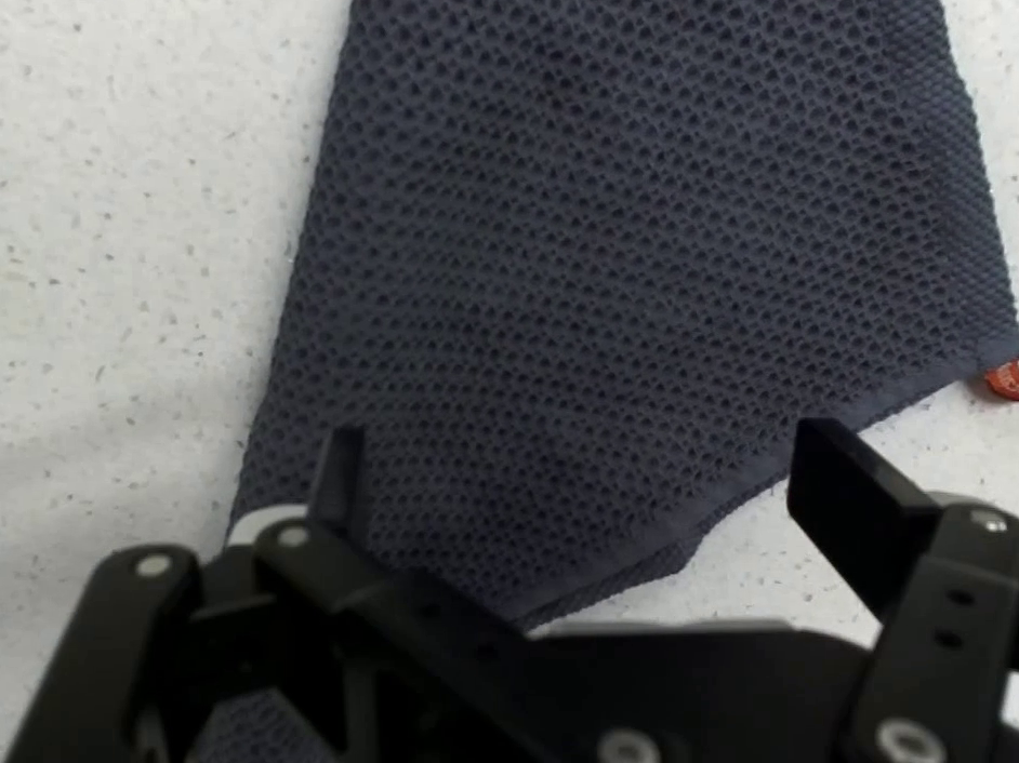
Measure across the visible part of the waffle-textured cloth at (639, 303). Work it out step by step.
Real span ≈ 22.1 cm
Edge pixels: (286, 303), (1011, 303)
Span in pixels = 1011 - 286 = 725 px
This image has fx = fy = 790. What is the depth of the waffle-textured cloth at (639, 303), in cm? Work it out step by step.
Distance = focal length · real span / span in pixels = 790 · 22.1 / 725 = 24.1 cm
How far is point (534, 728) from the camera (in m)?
0.072
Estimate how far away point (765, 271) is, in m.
0.234
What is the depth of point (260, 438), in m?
0.219
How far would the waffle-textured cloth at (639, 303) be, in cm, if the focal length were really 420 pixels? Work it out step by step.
Distance = focal length · real span / span in pixels = 420 · 22.1 / 725 = 12.8 cm
